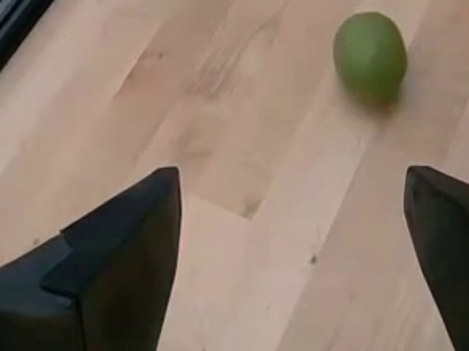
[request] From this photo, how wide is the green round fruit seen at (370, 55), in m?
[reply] My estimate is 0.044 meters.
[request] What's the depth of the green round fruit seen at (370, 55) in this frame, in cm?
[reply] It's about 31.7 centimeters away.
